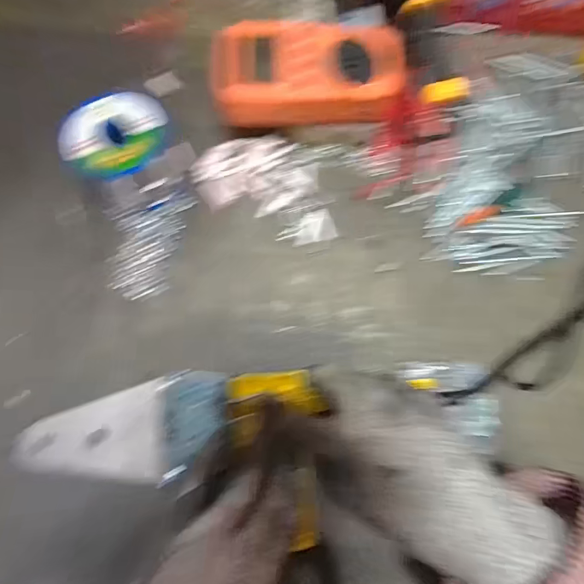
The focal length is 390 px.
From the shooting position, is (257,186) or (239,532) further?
(257,186)

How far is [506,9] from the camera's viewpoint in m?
0.364

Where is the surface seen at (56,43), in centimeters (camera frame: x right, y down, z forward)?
(-23.1, -24.4, 38.7)

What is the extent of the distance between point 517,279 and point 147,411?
0.305 m

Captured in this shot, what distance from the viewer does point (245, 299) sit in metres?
0.326

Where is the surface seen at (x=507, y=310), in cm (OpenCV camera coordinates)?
(17.7, 1.5, 32.5)

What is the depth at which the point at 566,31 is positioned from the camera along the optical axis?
365 mm

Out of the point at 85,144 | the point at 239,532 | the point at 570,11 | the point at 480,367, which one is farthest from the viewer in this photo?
the point at 570,11

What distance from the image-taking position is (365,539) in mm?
280

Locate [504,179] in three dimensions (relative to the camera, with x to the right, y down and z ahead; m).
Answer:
(0.184, -0.098, 0.342)

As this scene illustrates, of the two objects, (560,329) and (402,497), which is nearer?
(402,497)

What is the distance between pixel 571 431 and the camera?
31.8cm

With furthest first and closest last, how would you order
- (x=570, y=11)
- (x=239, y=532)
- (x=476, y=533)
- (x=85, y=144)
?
(x=570, y=11)
(x=85, y=144)
(x=239, y=532)
(x=476, y=533)

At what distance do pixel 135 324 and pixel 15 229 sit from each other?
148 millimetres

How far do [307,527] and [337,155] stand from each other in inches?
11.38

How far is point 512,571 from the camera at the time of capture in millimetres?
197

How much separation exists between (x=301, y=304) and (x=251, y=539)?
16.8cm

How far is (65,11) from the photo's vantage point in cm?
39.2

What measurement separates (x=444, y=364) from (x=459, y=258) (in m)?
0.090

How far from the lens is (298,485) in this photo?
267 millimetres

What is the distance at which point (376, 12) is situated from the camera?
0.350 m

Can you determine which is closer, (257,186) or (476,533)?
(476,533)

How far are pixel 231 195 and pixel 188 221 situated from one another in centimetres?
4.2
